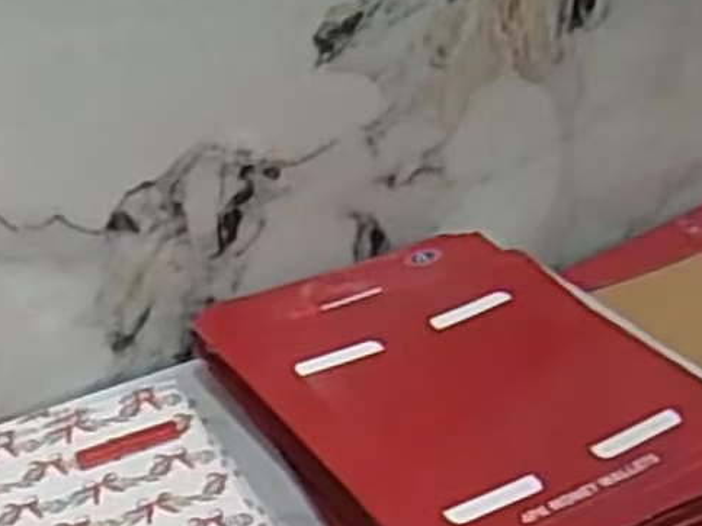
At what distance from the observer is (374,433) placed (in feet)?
2.020

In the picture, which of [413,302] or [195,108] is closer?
[195,108]

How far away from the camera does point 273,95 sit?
2.216 ft

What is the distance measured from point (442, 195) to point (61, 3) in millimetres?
304

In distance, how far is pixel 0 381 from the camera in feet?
2.120

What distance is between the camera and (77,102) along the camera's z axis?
0.610 meters

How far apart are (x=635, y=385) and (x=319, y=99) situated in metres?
0.246

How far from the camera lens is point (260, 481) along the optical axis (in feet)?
2.101

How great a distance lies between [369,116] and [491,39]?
0.307 ft

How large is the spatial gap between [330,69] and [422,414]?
21.3 centimetres

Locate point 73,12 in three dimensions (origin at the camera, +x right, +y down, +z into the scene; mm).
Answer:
(-144, -129, 589)

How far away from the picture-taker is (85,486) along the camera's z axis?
0.601 meters

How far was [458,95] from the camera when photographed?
0.756m

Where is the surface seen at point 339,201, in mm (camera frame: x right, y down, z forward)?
(-9, -39, 742)

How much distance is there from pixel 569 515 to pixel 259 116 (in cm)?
28.5

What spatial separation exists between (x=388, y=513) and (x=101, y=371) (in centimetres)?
22.3

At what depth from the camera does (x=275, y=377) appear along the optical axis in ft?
2.108

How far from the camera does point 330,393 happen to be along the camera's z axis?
63.6 centimetres

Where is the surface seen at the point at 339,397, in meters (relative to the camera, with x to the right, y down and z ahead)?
(-0.007, 0.075, 0.636)
